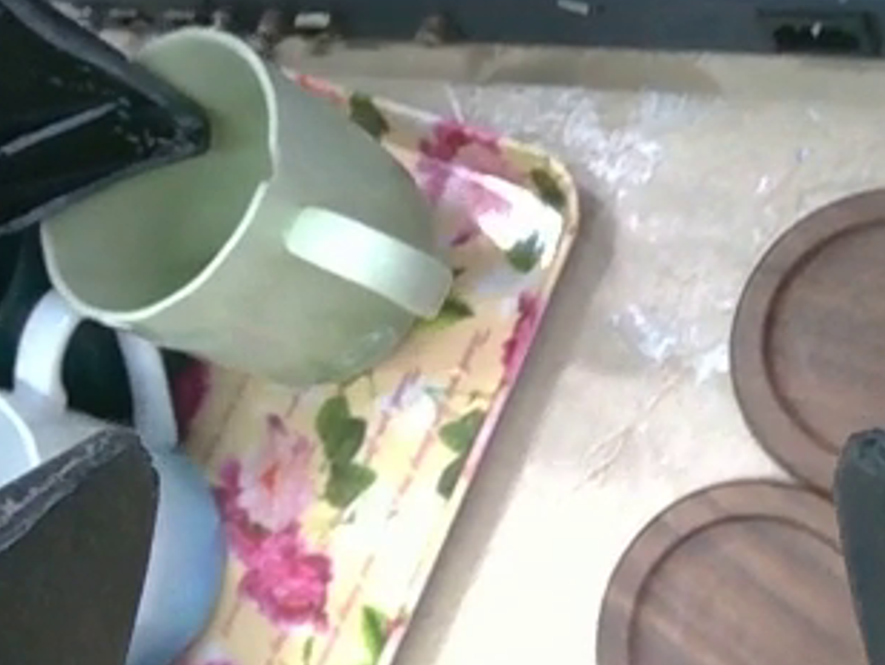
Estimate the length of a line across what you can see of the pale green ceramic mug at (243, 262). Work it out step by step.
Actual size: about 7.8 cm
Endpoints: (194, 350), (331, 105)
Size in pixels = sqrt((331 - 194)^2 + (350 - 105)^2) = 281 px
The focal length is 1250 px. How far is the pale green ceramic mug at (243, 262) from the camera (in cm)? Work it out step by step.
Depth = focal length * actual size / size in pixels = 1250 * 7.8 / 281 = 34.7 cm
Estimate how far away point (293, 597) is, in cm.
40.0
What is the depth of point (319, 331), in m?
0.357
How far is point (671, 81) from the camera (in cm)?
39.7
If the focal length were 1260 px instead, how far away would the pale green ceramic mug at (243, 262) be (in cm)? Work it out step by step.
Depth = focal length * actual size / size in pixels = 1260 * 7.8 / 281 = 35.0 cm
